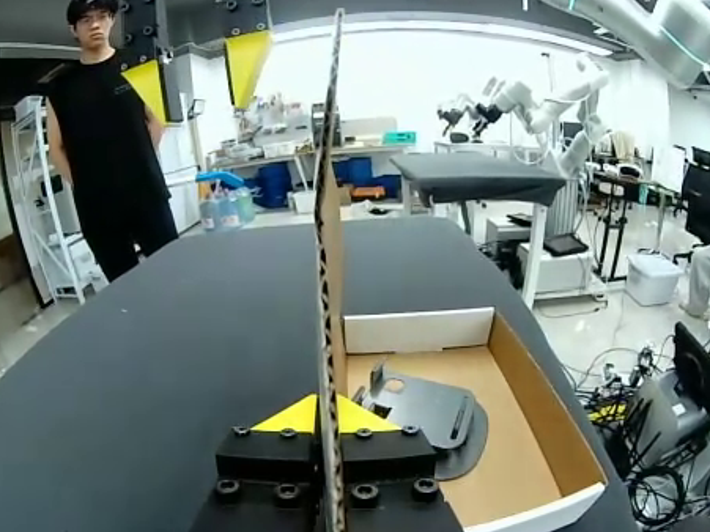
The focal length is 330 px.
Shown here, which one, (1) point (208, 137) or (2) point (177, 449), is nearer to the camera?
(2) point (177, 449)

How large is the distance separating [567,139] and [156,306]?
7.179 feet

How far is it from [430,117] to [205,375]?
15.886 feet

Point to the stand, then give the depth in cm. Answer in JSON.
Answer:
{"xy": [428, 413], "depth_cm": 19.5}

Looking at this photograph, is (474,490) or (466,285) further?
(466,285)

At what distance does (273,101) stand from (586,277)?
4556 mm

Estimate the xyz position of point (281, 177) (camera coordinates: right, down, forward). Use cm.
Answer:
(-101.5, -124.7, 443.6)

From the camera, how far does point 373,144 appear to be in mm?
4420

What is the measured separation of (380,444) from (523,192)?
1436 mm

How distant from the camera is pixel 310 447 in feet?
0.25

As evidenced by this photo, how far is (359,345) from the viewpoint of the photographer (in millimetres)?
293

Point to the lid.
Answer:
(331, 222)

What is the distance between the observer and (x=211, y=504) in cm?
5.7

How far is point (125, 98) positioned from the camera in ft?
2.79

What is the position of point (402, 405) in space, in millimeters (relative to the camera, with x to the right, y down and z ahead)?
(31, 89, 199)

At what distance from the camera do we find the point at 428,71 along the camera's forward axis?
4094mm

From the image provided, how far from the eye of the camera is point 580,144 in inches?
55.75

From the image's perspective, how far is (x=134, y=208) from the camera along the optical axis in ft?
3.28

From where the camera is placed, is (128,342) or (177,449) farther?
(128,342)
